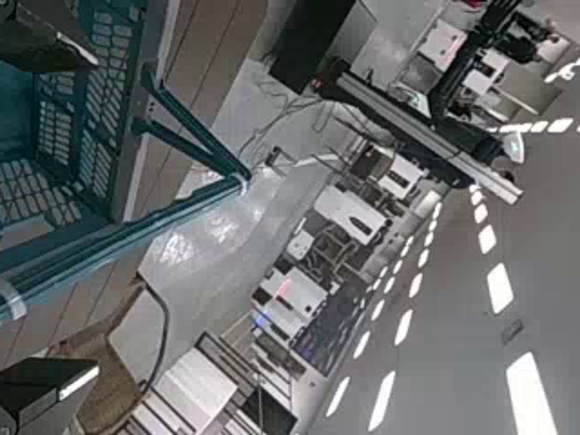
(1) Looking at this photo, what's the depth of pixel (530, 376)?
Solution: 2.93m
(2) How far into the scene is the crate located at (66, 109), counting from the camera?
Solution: 0.38m
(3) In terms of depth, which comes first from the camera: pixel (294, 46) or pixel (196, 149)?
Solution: pixel (196, 149)
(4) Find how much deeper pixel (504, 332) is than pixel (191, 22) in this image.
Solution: 3.27m
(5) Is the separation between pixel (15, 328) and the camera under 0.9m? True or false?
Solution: true
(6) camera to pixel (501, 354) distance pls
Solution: 3.57m
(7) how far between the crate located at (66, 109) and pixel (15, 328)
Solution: 0.45m
